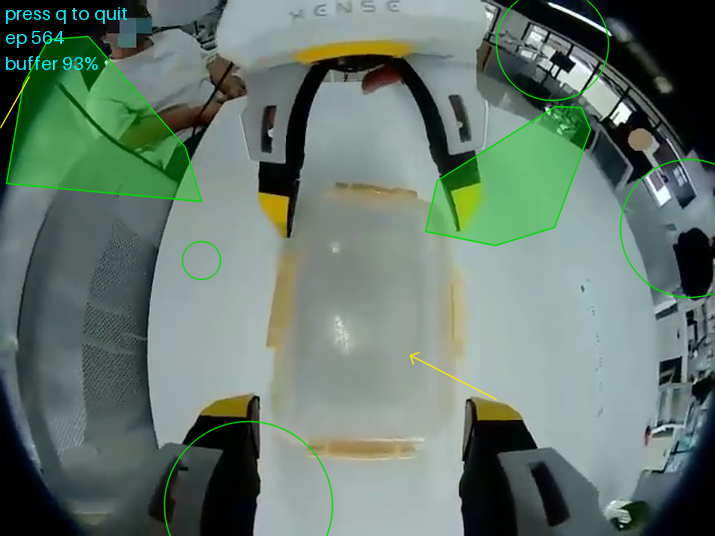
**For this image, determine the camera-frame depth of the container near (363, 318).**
About 20.5 cm

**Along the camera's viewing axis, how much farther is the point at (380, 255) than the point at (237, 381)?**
About 4.6 cm

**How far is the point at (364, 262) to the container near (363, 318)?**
About 5.3 cm

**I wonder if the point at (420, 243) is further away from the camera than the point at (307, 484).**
Yes

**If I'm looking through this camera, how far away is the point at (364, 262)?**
About 22.2 cm

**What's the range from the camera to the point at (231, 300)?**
About 20.3 cm

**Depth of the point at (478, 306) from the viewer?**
About 21.6 cm

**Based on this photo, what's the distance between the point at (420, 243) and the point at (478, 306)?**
About 8.8 cm

